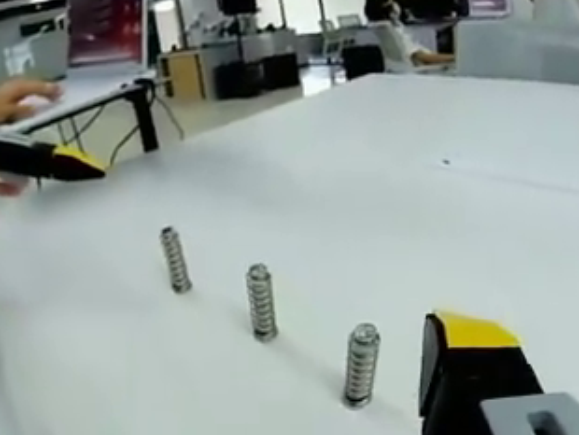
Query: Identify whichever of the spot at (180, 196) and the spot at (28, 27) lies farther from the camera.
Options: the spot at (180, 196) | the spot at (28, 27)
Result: the spot at (28, 27)
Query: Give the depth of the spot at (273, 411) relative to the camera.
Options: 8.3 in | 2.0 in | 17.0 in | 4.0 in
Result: 8.3 in
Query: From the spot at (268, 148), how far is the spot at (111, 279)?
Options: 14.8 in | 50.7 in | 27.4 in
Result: 14.8 in
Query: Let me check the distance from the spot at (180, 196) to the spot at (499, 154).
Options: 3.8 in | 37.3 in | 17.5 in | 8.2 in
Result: 17.5 in
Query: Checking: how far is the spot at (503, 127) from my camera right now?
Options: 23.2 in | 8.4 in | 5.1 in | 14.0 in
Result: 23.2 in
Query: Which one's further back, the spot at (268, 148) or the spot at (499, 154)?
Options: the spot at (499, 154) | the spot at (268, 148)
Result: the spot at (268, 148)
